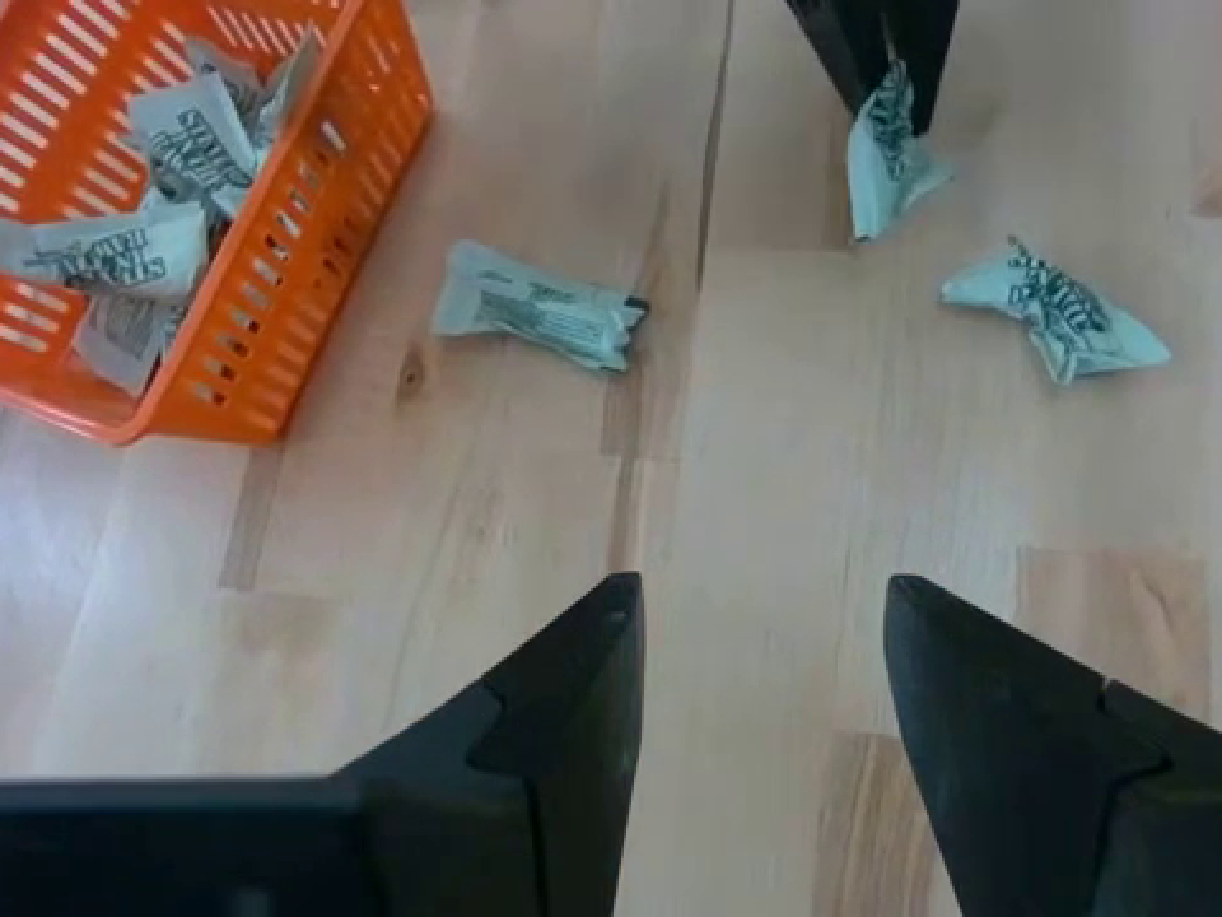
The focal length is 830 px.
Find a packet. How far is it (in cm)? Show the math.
Position in the image: (1088, 340)
Edge pixels: (1038, 347), (1083, 285)
Apparent size = √((1083 - 1038)² + (347 - 285)²) = 77 px
Real size ≈ 1.9 cm
Depth = focal length · real size / apparent size = 830 · 1.9 / 77 = 20.5 cm
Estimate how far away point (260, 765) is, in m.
0.220
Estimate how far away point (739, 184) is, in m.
0.242
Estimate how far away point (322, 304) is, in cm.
24.1
